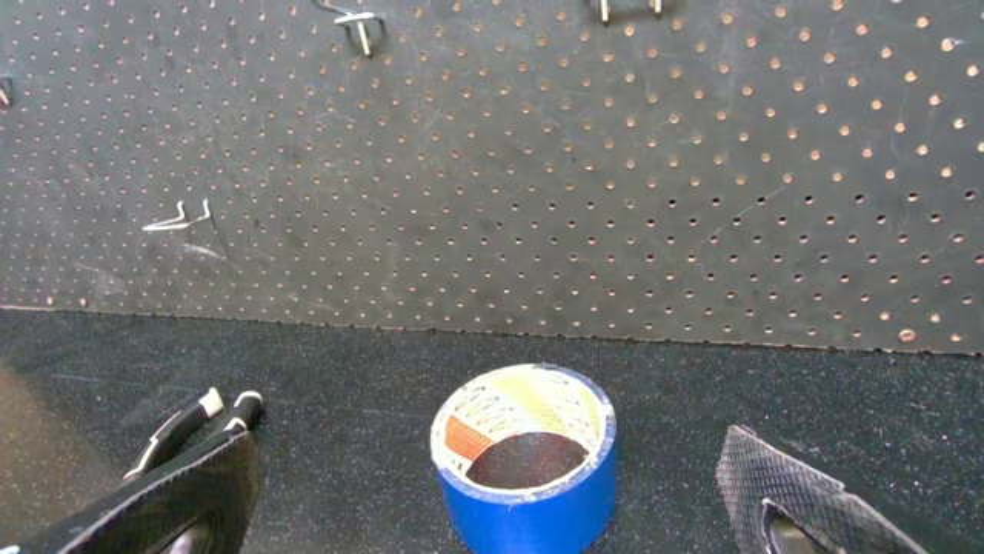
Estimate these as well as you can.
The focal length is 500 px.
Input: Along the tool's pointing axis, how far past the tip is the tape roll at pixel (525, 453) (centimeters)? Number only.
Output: 11.7
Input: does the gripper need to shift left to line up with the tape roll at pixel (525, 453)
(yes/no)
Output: no
